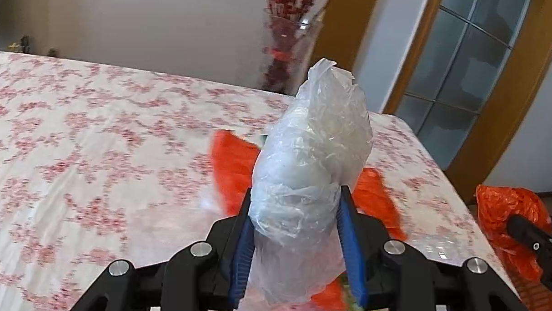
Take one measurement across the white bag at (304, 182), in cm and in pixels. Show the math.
True size ≈ 3.5 cm
Edge pixels: (253, 171), (339, 190)
Size in the image = √((339 − 253)² + (190 − 171)²) = 88 px
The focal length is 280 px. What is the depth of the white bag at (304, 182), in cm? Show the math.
Depth = focal length × true size ÷ size in the image = 280 × 3.5 ÷ 88 = 11.1 cm
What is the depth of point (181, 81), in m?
0.488
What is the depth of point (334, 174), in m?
0.113
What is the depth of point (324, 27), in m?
0.896
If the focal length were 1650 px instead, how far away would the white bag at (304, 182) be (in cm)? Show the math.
Depth = focal length × true size ÷ size in the image = 1650 × 3.5 ÷ 88 = 65.6 cm
